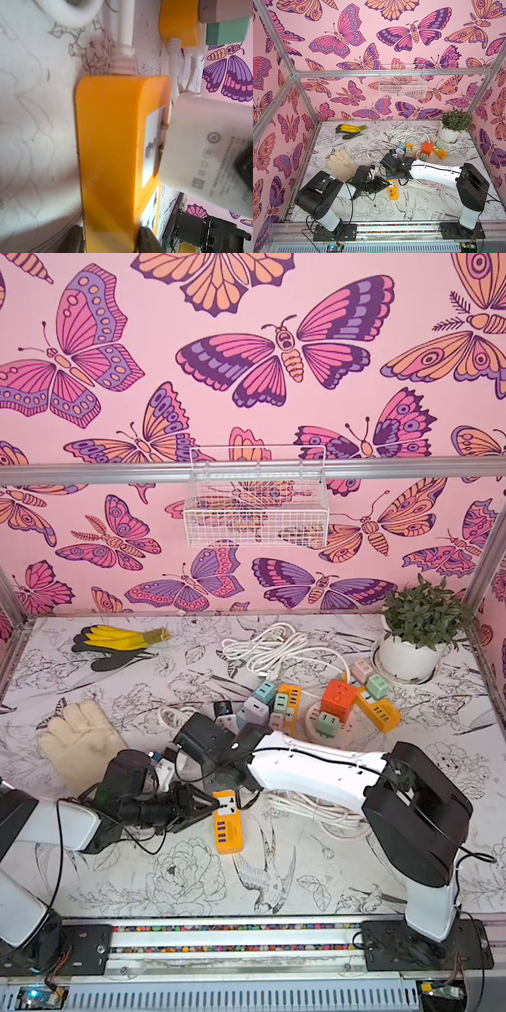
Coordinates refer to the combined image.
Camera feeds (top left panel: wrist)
delta to the white plug seen at (219, 153) (gripper frame): Right: 4.6 centimeters, up: 4.9 centimeters and forward: 0.1 centimeters.
sideways move to the socket seen at (107, 147): Left: 0.2 centimeters.
in-hand camera vertical offset from the gripper axis to the socket seen at (107, 147): Up: 5.2 centimeters.
